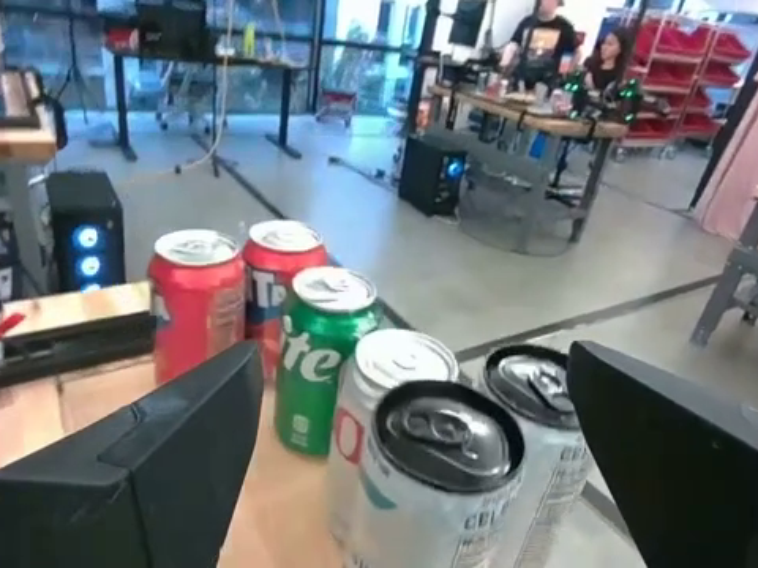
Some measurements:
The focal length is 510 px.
From this photo, how wide is the black lid at (449, 436) in m?
0.051 metres

What's nearer the camera in this picture, the black lid at (449, 436) or the tall can at (196, 265)?
the black lid

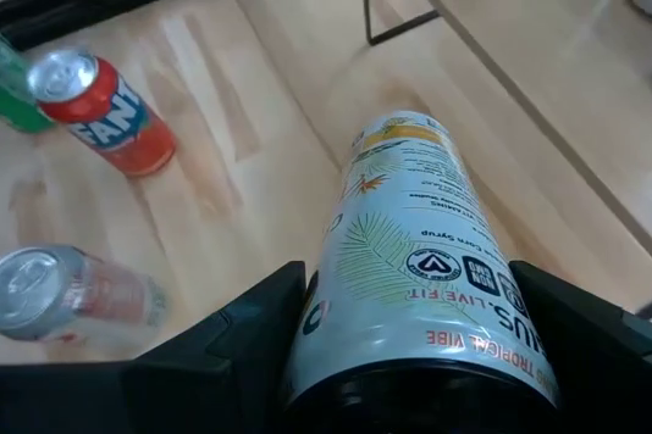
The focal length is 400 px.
From this photo, how wide is the tall can at (86, 96) in m?
0.062 metres

What's nearer the camera in this picture, the green can at (12, 103) or the tall can at (86, 96)?
the tall can

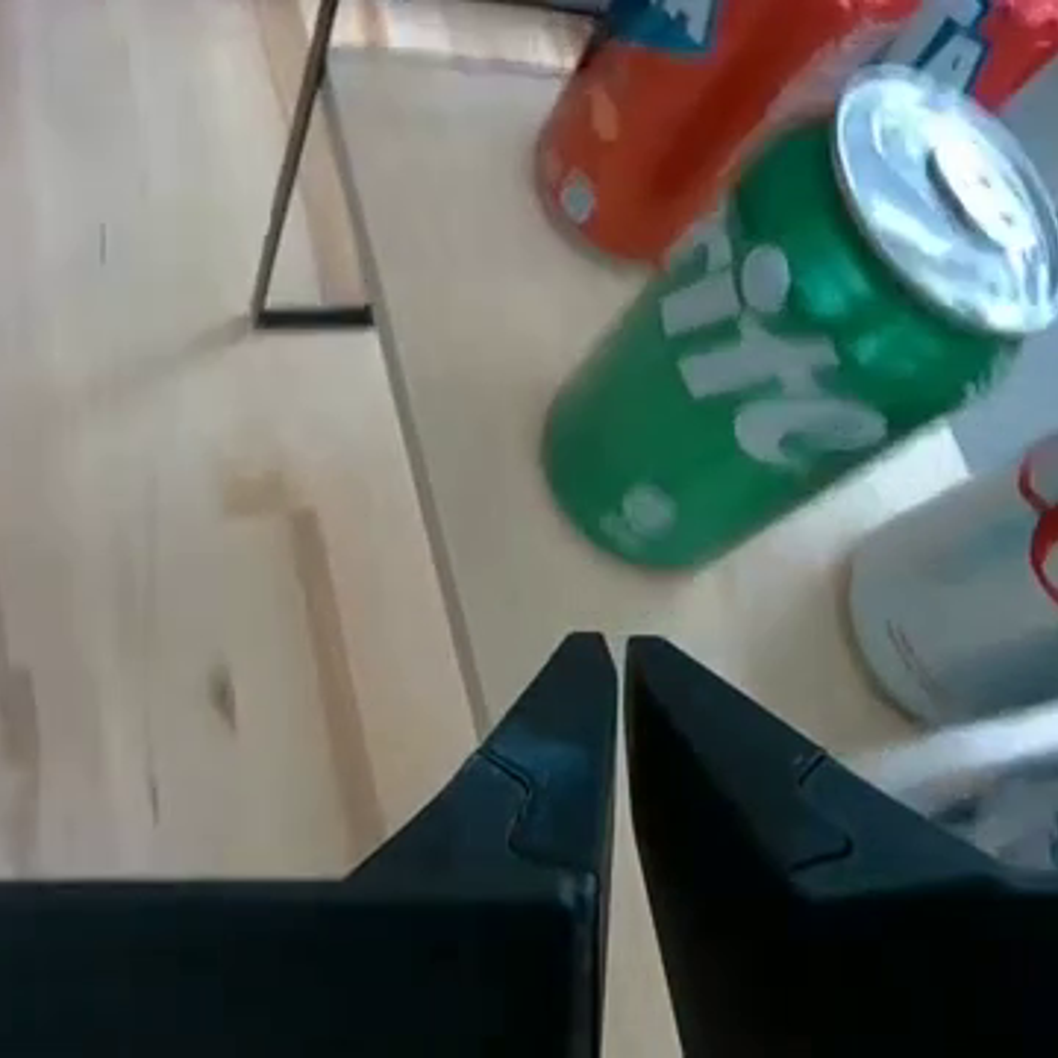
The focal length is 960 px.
From this photo, how wide is the green can in m?
0.056 metres

